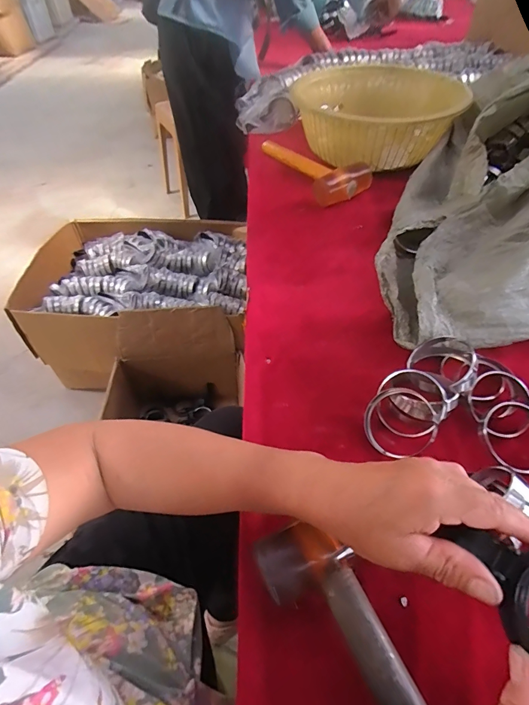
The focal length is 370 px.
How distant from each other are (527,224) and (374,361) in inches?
14.06

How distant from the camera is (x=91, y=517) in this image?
1.057ft

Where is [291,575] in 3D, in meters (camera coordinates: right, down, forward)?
(0.021, 0.175, 0.294)

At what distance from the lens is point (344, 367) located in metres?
0.481

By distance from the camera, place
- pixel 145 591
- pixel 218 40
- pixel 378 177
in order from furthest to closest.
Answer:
pixel 218 40, pixel 378 177, pixel 145 591

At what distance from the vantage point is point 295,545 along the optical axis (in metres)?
0.300

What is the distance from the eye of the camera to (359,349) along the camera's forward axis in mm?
497

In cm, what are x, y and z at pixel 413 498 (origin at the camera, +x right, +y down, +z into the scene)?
(9.0, 8.8, 22.6)

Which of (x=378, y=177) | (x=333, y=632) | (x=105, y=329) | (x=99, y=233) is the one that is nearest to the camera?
(x=333, y=632)

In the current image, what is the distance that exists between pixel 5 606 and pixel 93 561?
237 millimetres

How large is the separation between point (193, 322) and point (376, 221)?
0.532 meters

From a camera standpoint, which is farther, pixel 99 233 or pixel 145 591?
pixel 99 233

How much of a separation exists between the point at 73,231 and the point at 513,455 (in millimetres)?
1481

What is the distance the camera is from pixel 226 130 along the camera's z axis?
4.698 feet

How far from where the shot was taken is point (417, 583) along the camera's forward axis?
0.317m

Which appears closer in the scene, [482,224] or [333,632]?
[333,632]

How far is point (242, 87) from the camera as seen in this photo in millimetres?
1270

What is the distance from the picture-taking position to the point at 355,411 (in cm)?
44.1

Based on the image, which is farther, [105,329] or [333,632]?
[105,329]

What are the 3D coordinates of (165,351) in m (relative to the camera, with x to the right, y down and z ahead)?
(-0.284, -0.003, 1.073)

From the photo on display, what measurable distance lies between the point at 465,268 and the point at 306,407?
1.081ft

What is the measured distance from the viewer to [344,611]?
27.8 centimetres

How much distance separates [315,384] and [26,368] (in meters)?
1.392
